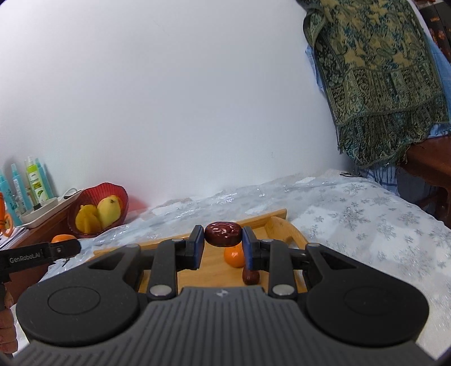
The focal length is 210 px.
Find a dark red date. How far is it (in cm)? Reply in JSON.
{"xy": [220, 233], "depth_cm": 12.4}
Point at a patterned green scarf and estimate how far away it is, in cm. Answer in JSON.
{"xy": [375, 61], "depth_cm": 45.1}
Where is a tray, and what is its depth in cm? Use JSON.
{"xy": [215, 272], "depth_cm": 26.3}
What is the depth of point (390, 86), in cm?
45.7
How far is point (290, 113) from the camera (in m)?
0.62
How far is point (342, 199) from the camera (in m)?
0.37
